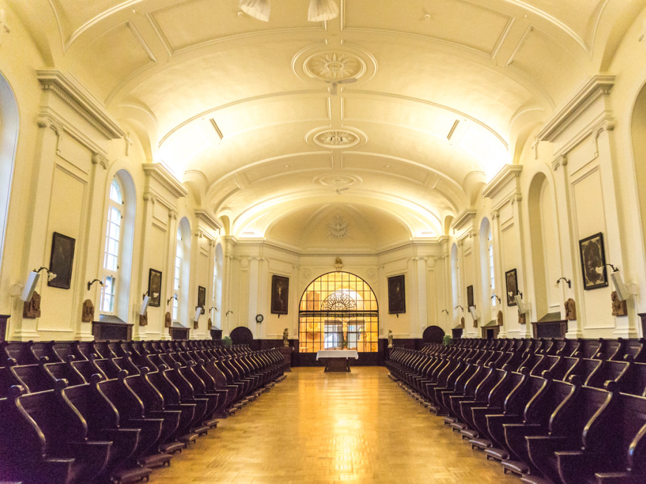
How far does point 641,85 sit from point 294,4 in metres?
6.14

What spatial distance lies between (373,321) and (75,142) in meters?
18.0

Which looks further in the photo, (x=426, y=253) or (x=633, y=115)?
(x=426, y=253)

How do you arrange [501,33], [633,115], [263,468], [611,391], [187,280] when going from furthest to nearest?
1. [187,280]
2. [501,33]
3. [633,115]
4. [263,468]
5. [611,391]

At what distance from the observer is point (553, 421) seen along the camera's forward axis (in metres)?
3.52

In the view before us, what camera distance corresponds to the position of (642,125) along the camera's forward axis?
8151 mm

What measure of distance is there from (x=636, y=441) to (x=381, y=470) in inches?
102

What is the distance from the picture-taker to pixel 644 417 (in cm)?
269

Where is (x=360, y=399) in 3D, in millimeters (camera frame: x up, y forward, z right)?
(-3196, 10145, 762)

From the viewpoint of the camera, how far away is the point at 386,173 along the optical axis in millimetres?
18928

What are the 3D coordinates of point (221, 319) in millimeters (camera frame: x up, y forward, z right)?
(-3321, 21330, -4345)

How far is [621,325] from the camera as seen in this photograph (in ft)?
26.8

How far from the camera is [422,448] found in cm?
558

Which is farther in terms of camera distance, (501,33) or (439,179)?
(439,179)

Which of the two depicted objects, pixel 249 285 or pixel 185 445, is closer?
pixel 185 445

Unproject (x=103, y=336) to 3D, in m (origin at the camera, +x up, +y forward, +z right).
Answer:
(-2.00, 10.64, -4.66)

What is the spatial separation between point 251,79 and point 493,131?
644 centimetres

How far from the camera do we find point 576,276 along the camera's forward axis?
9.85 m

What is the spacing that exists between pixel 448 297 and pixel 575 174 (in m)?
13.1

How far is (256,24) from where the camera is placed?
32.6 ft

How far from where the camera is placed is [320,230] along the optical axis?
25954 mm

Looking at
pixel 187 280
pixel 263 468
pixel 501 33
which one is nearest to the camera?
pixel 263 468

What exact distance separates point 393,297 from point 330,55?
15139 mm
